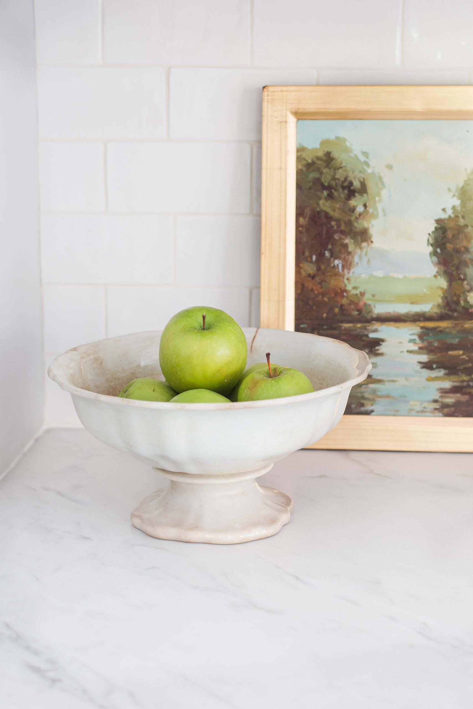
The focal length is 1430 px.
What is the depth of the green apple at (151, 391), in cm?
132.5
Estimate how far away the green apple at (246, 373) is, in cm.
134.8
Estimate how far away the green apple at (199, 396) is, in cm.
129.2
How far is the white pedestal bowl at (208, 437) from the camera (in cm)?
131.4
